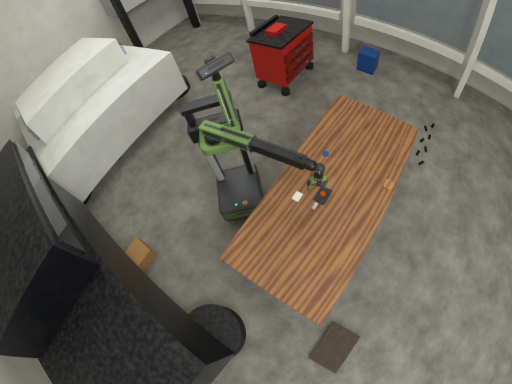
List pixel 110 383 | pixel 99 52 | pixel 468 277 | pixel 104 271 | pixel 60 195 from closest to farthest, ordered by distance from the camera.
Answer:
pixel 110 383 → pixel 104 271 → pixel 468 277 → pixel 60 195 → pixel 99 52

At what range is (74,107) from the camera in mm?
3131

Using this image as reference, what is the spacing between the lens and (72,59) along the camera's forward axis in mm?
3223

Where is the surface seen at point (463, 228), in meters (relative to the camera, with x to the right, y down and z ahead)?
(2.472, 0.435, 2.397)

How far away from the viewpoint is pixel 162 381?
1.376 meters

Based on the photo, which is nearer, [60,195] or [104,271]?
[104,271]

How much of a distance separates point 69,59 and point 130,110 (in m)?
1.789

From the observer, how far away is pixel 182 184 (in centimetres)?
334.2

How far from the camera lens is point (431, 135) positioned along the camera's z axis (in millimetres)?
3058

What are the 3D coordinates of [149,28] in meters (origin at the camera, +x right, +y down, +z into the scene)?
(-2.779, -4.266, 5.478)

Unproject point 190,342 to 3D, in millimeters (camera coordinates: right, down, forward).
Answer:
(-477, 1096, 1639)

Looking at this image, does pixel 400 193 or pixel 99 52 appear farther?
pixel 99 52

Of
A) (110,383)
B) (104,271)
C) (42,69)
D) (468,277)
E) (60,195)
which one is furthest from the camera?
(42,69)

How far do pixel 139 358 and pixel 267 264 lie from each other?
3.904 ft

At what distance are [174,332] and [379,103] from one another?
12.632 ft

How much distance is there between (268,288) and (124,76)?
3.562 m

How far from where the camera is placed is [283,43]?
10.020ft

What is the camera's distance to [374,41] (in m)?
4.142

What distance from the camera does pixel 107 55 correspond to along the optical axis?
3.159m

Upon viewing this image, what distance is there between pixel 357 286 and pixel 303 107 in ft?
8.353

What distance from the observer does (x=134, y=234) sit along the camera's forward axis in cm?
310.8

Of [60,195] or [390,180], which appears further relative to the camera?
[60,195]

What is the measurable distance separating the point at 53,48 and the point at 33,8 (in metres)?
1.074
